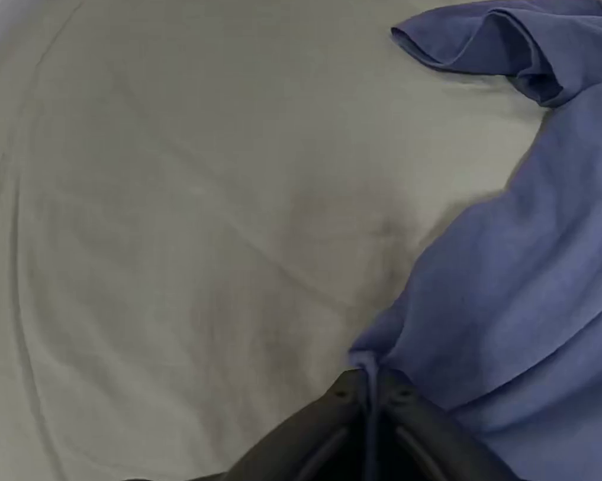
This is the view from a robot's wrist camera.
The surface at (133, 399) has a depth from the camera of 13 cm.
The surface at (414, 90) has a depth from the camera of 16 cm.
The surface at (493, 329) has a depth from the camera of 11 cm.
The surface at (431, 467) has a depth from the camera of 6 cm.
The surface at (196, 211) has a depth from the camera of 15 cm.
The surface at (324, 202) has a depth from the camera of 15 cm.
